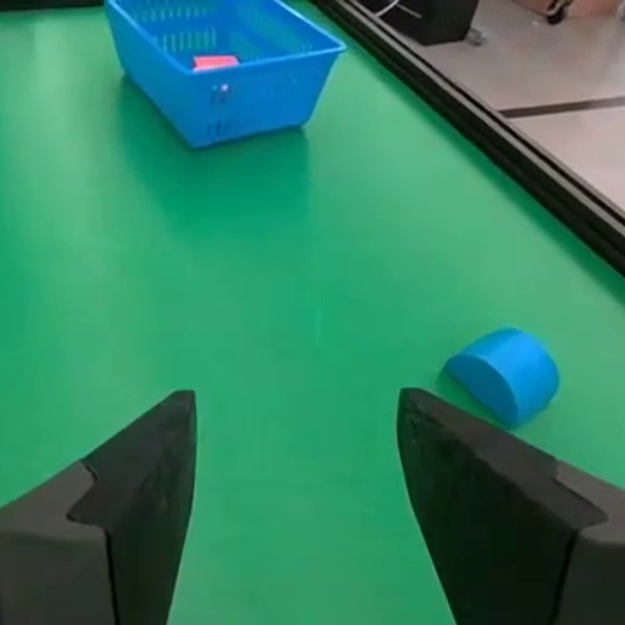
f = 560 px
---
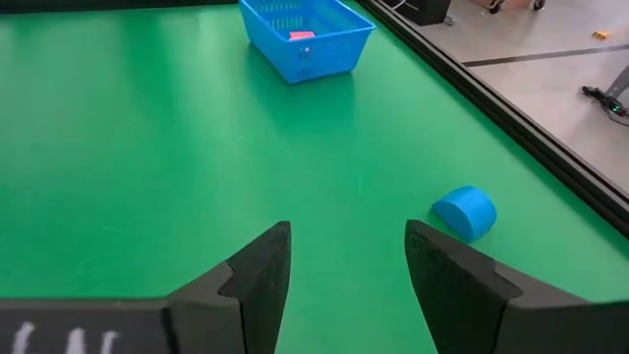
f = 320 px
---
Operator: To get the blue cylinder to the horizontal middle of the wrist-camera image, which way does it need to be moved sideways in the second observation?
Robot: Left
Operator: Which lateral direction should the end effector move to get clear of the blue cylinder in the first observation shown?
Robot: Left
